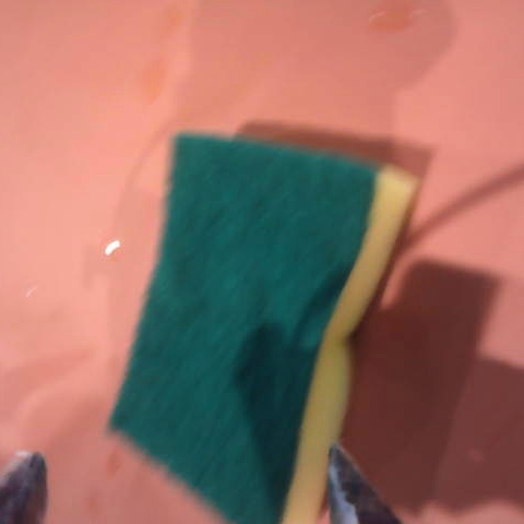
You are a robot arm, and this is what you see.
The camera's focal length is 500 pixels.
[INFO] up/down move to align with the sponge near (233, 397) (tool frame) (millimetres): 24 down
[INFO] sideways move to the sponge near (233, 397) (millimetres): 7 right
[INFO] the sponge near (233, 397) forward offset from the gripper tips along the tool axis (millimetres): 37
